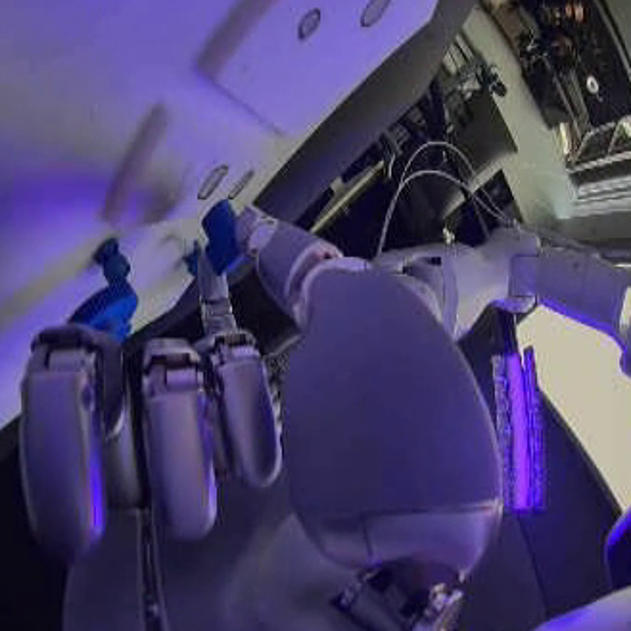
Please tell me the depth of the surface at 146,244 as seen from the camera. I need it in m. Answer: The depth is 0.136 meters.
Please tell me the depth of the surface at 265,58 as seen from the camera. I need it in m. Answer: The depth is 0.083 meters.
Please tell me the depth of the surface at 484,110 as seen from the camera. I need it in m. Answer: The depth is 1.082 meters.
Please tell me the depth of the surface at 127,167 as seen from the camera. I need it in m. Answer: The depth is 0.075 meters.
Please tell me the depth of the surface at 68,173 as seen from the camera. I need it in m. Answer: The depth is 0.053 meters.
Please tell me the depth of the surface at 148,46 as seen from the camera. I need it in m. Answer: The depth is 0.047 meters.
